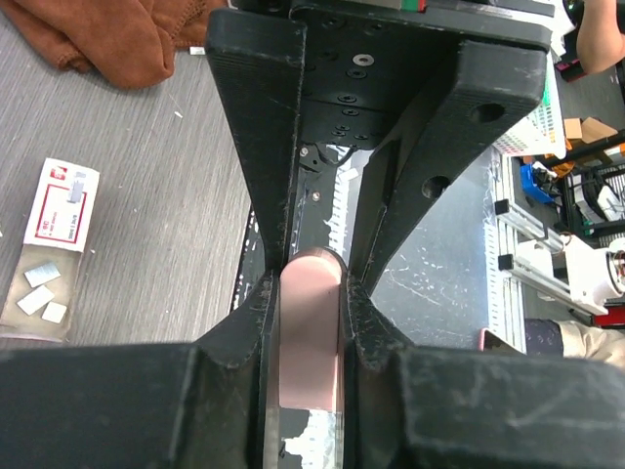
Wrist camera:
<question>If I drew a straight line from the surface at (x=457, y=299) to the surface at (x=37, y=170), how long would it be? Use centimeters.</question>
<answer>Best guess: 56.2cm.</answer>
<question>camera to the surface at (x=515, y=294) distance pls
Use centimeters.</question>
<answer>Estimated at 72.7cm.</answer>
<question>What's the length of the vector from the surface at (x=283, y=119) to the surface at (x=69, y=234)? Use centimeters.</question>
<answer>About 26.2cm.</answer>
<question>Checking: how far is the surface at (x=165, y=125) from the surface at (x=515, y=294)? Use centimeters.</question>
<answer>Around 67.5cm.</answer>
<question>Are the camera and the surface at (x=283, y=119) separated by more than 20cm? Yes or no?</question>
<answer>no</answer>
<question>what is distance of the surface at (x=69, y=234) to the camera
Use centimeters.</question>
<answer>Its depth is about 29.0cm.</answer>
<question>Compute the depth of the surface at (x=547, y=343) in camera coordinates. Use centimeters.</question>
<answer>Its depth is about 78.2cm.</answer>
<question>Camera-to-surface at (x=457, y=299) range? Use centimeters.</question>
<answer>Roughly 60.4cm from the viewpoint.</answer>
